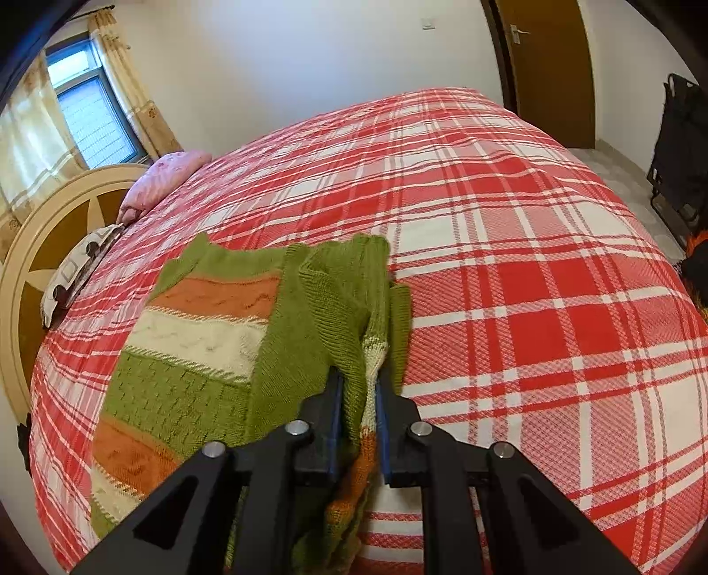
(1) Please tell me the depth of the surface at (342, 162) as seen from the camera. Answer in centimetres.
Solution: 37.9
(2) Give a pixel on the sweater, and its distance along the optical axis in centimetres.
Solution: (213, 336), 14.3 cm
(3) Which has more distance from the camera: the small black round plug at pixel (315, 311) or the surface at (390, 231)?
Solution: Small black round plug not visible.
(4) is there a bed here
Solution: Yes.
